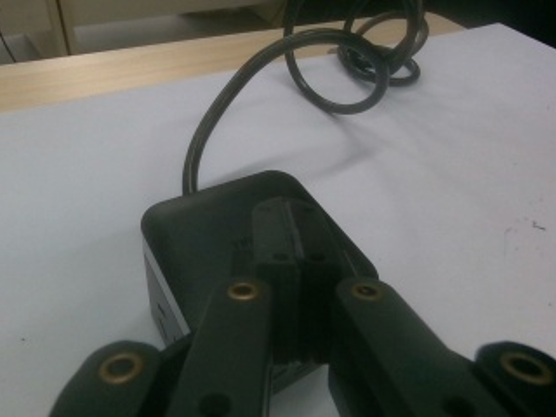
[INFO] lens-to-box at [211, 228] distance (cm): 11.5
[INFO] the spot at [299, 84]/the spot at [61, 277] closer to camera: spot at [61, 277]
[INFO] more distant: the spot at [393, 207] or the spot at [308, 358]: spot at [393, 207]
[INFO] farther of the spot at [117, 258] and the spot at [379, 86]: spot at [379, 86]
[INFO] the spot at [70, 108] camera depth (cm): 23.0
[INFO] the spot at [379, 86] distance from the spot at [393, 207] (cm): 7.2
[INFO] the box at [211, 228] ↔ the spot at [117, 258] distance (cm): 7.5
